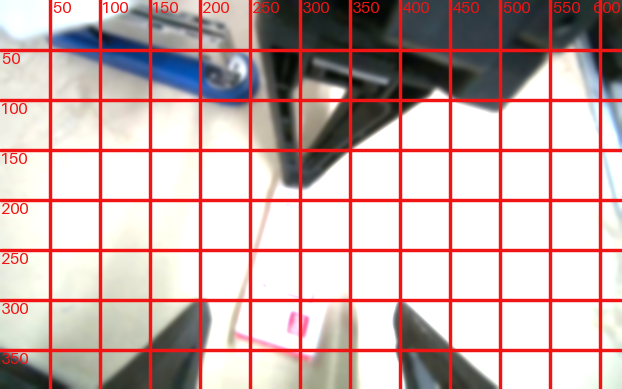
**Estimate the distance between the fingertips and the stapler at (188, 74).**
Roughly 14.9 centimeters

